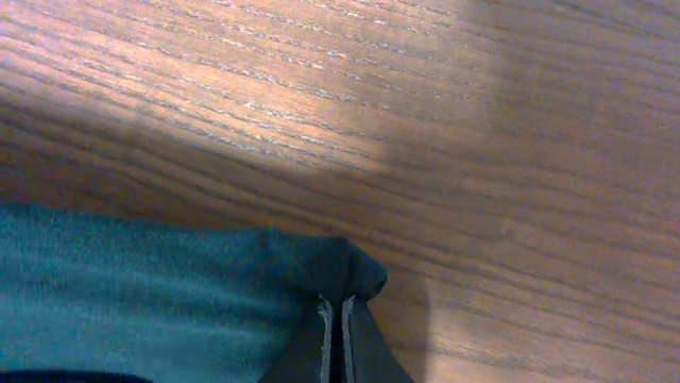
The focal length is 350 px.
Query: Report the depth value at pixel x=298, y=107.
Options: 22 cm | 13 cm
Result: 13 cm
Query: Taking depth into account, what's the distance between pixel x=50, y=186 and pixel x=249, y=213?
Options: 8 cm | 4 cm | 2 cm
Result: 8 cm
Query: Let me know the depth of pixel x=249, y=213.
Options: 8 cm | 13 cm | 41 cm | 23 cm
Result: 13 cm
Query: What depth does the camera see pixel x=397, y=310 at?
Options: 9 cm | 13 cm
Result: 13 cm
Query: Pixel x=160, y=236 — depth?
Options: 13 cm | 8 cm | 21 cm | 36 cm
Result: 13 cm
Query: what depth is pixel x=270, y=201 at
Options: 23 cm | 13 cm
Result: 13 cm
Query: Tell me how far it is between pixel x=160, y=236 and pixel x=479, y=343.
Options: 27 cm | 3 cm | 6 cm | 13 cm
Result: 13 cm
